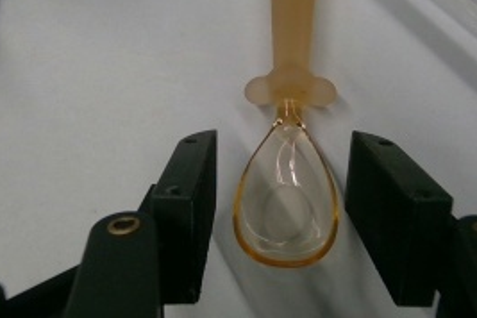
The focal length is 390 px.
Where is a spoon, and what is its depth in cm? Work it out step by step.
Pixel: (284, 199)
Opposite edges: (245, 92), (334, 92)
Size in pixels = 334 - 245 = 89 px
True size ≈ 2.8 cm
Depth = focal length × true size / size in pixels = 390 × 2.8 / 89 = 12.3 cm
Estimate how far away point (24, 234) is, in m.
0.12
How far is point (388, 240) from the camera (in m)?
0.07
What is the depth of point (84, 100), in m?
0.14
